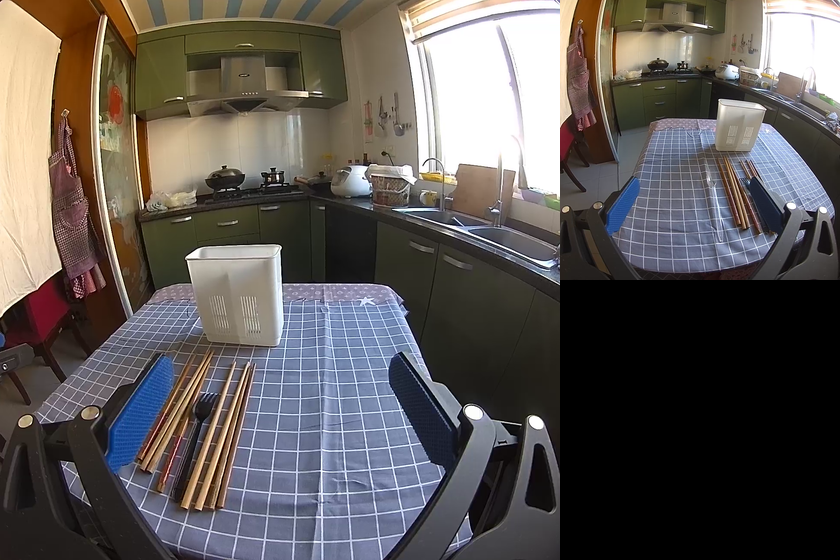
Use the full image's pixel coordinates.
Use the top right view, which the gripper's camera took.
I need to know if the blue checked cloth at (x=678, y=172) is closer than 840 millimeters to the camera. yep
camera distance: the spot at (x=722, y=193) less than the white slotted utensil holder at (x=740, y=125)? yep
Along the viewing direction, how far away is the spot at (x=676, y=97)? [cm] 184.2 centimeters
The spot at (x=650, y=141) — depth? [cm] 45.3 centimeters
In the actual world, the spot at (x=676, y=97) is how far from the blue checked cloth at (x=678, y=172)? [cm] 168.1 centimeters
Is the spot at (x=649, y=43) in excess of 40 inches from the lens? yep
